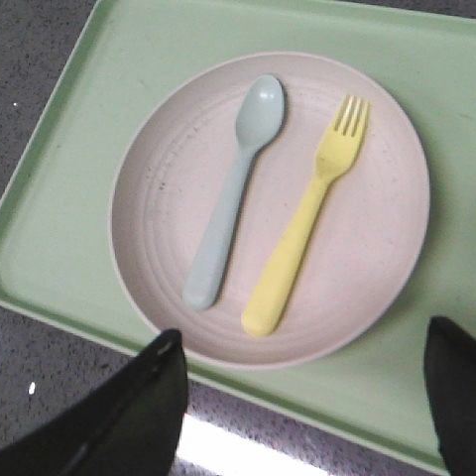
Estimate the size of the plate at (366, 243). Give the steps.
Physical size ≈ 19.7 cm
Opposite edges: (111, 210), (427, 210)
Size in the image = 427 - 111 = 316 px
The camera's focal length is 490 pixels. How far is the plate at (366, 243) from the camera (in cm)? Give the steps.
Distance from the camera = focal length × physical size / size in the image = 490 × 19.7 / 316 = 30.5 cm
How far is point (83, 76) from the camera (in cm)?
38.8
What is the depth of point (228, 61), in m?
0.336
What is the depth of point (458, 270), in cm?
28.4
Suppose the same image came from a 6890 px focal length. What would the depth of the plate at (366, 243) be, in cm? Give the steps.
Distance from the camera = focal length × physical size / size in the image = 6890 × 19.7 / 316 = 429.5 cm
